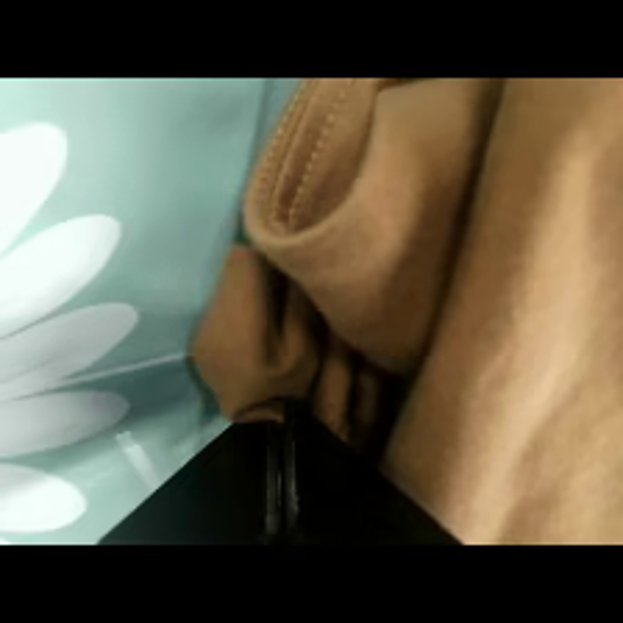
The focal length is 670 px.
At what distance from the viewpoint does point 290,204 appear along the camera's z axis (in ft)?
0.397

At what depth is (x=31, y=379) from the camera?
0.394 ft

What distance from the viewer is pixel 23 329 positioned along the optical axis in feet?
0.374

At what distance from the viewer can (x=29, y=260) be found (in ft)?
0.357

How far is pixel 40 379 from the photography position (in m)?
0.121

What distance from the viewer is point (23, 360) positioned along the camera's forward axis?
0.384ft

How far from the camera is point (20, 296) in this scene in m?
0.111
